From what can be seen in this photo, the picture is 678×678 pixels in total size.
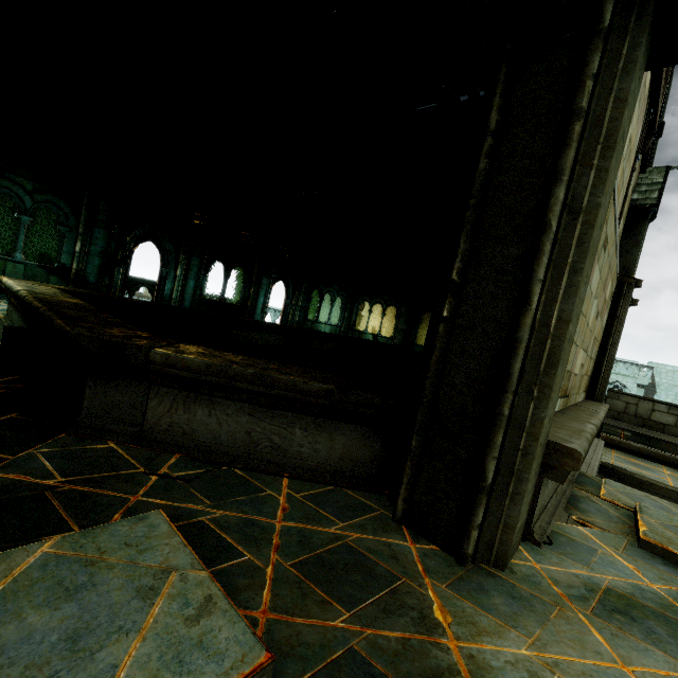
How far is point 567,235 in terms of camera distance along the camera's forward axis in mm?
2193

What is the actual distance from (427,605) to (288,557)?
81 centimetres

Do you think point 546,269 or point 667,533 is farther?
point 667,533

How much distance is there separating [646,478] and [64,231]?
1661 centimetres

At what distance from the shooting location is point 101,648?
118 centimetres

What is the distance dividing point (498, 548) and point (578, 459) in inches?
37.1

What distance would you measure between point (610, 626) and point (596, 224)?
96.8 inches

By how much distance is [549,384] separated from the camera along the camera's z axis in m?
2.21

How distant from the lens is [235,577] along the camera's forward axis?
1.74 metres

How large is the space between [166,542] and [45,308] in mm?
3317

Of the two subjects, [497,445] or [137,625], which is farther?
[497,445]

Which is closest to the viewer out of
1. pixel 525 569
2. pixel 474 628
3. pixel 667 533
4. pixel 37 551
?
pixel 37 551

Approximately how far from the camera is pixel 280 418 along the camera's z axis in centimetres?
305

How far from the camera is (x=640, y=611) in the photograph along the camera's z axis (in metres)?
2.19

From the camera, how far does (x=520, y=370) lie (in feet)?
7.31

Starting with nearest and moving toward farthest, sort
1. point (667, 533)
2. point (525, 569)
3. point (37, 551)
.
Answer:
point (37, 551) < point (525, 569) < point (667, 533)

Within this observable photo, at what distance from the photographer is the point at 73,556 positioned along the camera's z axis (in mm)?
1525

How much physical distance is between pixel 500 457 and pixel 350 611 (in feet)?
4.24

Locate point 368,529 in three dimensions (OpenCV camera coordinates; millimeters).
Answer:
(208, 1357, 2420)

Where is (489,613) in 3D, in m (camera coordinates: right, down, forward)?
(0.84, 1.53, 1.89)

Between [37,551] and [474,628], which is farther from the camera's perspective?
[474,628]

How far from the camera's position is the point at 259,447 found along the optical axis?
306cm

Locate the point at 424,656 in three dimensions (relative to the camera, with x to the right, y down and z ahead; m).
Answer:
(0.39, 1.45, 1.55)
